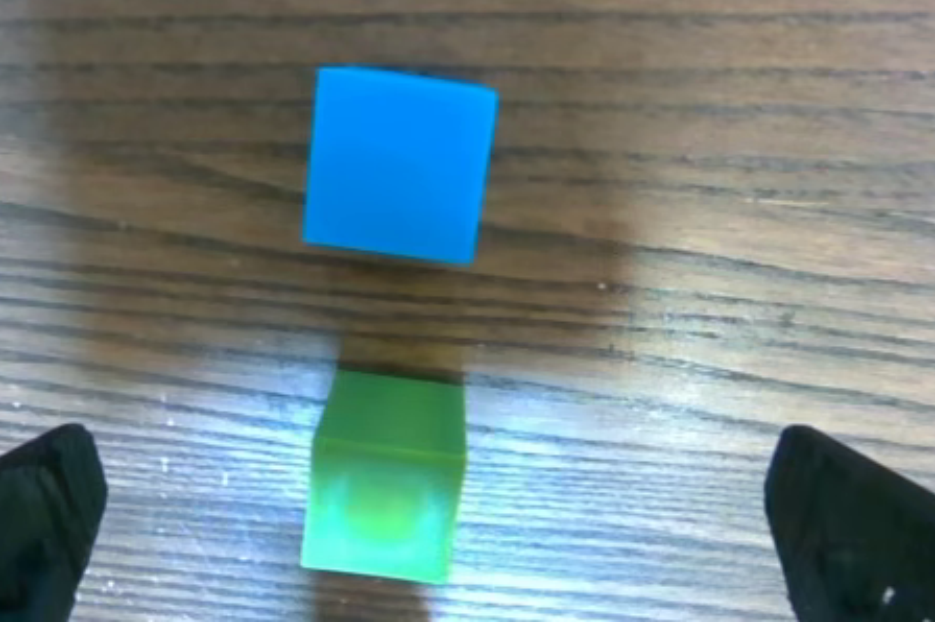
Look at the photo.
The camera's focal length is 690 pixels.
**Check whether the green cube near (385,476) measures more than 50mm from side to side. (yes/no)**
no

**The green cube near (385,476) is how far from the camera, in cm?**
Looks like 11.4cm.

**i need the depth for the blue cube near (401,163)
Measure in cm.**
10.1cm or so.

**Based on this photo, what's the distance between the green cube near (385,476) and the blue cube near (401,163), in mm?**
approx 52mm

